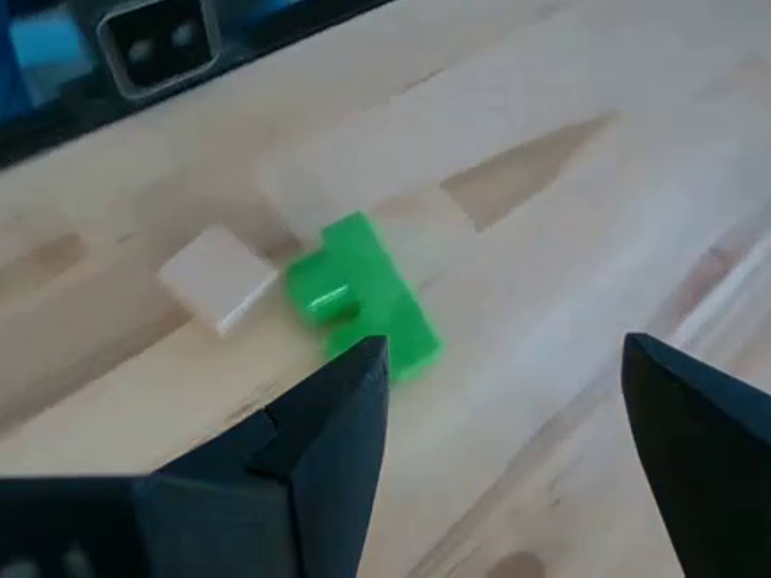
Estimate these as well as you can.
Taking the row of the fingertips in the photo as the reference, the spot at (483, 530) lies below it.
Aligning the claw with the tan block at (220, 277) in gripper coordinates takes 10cm to the left and 2cm down.
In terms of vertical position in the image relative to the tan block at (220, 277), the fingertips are further down.
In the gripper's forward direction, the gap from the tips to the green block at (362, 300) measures 10cm.
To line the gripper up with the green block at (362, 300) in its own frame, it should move 5cm to the left and 3cm down.
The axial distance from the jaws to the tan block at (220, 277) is 9cm.
